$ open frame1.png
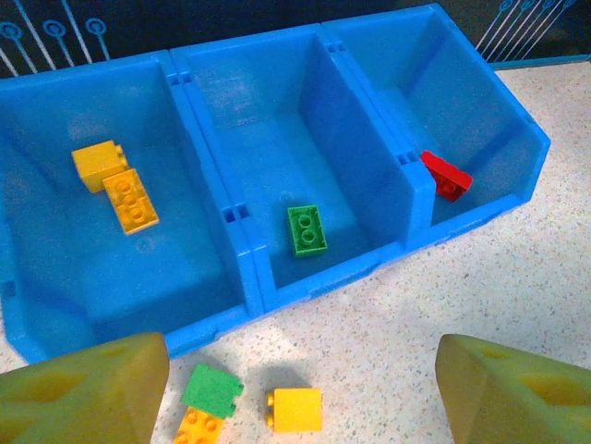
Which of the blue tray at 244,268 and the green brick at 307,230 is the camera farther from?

The green brick

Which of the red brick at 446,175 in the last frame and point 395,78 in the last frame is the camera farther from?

Point 395,78 in the last frame

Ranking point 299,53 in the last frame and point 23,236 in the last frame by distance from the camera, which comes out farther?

Point 299,53 in the last frame

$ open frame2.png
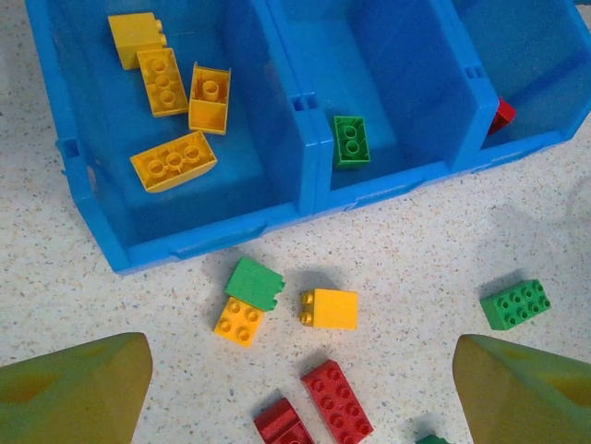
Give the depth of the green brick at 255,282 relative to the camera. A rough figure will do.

29 cm

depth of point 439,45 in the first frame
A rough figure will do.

41 cm

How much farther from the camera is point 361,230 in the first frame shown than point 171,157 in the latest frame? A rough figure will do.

9 cm

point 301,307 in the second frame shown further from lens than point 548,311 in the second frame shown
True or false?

False

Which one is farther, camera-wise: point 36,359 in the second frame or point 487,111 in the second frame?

Point 487,111 in the second frame

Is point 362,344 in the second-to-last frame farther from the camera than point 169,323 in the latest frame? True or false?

True

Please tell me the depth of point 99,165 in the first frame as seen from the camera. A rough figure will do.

34 cm

